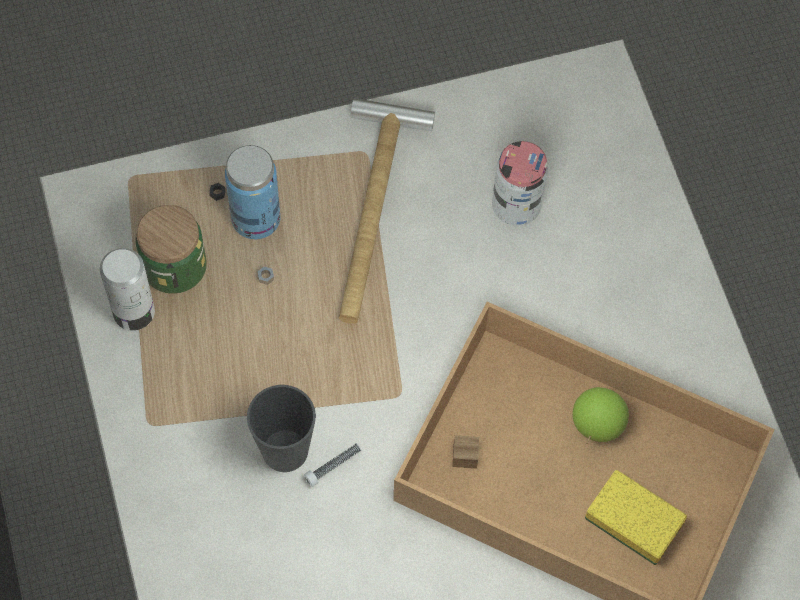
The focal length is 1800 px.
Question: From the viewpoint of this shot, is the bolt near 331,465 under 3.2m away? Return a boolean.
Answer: True

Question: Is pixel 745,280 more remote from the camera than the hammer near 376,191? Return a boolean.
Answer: True

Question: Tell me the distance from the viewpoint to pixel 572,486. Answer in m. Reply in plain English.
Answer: It's 2.19m away.

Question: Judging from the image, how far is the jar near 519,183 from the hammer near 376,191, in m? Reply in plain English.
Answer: About 0.20m.

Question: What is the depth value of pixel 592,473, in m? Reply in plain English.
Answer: Somewhere near 2.20m.

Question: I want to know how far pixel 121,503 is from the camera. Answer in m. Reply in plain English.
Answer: That's 2.18m.

